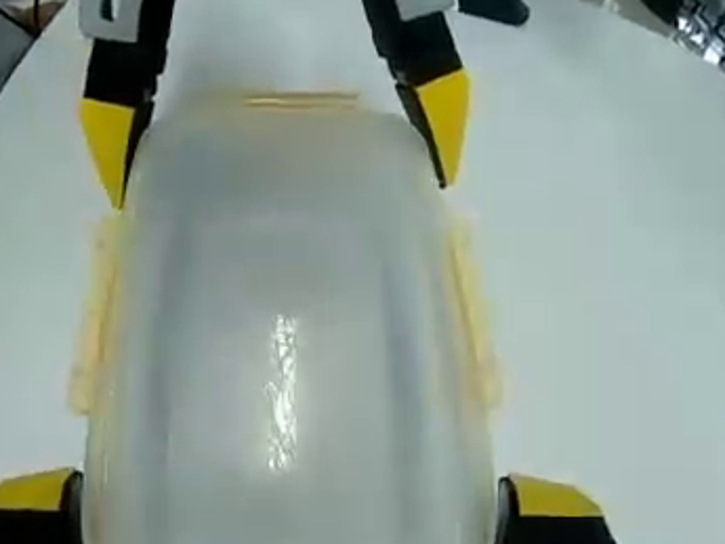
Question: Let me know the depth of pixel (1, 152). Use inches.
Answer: Roughly 8.4 inches from the viewpoint.

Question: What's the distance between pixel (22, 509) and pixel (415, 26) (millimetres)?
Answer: About 177 millimetres.

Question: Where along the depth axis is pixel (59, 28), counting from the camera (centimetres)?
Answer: Around 28.9 centimetres.

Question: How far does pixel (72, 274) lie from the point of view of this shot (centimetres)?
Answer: It's about 18.6 centimetres away.

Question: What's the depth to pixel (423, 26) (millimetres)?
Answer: Around 134 millimetres.

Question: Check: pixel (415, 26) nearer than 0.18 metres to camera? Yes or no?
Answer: Yes.

